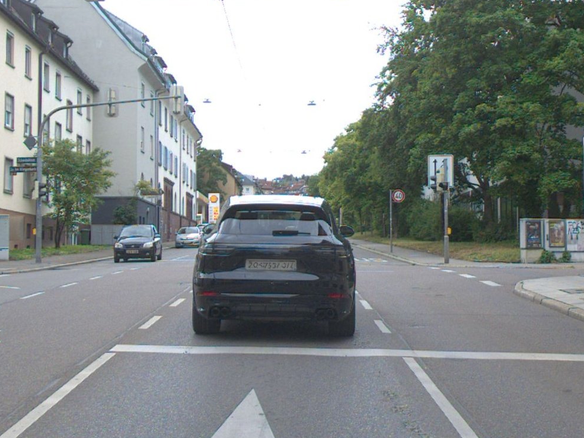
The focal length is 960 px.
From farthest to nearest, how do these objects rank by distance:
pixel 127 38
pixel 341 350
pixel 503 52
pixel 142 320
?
pixel 127 38 > pixel 503 52 > pixel 142 320 > pixel 341 350

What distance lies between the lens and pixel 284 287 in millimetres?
10753

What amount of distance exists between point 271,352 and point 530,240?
2420cm

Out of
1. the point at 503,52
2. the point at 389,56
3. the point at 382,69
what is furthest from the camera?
the point at 382,69

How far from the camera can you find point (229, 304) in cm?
1072

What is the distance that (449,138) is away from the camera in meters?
39.0

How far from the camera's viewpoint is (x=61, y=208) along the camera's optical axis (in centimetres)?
4910

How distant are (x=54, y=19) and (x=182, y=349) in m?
58.7

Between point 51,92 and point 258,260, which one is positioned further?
point 51,92

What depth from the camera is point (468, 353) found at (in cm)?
1045

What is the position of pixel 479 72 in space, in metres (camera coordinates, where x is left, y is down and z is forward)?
(-7.69, -5.75, 38.90)

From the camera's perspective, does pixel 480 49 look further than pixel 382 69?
No

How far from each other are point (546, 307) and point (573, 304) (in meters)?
0.76

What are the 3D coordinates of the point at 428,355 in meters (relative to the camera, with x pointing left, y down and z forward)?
(-1.48, 1.41, 10.33)

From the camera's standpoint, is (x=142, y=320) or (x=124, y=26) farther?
(x=124, y=26)

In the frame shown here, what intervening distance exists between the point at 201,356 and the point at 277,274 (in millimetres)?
1331

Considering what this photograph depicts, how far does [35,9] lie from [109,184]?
19.3m

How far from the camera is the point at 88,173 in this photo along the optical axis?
4986 cm

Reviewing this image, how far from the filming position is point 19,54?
47339mm

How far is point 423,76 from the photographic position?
43425 millimetres

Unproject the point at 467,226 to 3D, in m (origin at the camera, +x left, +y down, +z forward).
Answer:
(-10.52, 0.46, 57.08)

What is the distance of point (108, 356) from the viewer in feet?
32.3

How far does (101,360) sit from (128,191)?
184 ft
